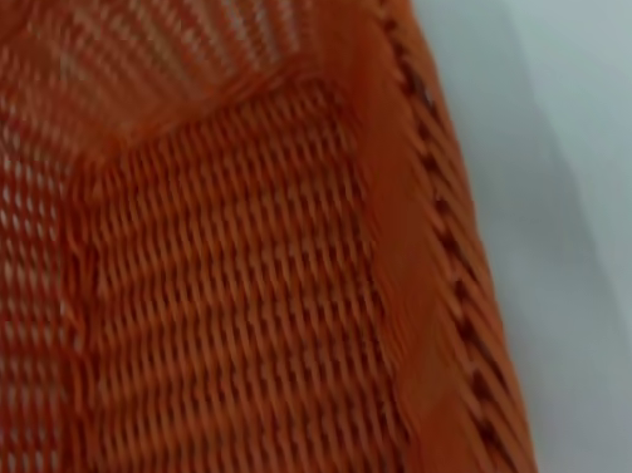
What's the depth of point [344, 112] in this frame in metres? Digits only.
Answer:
0.332
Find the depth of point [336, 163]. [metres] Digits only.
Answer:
0.328
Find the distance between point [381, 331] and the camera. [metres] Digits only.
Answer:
0.292
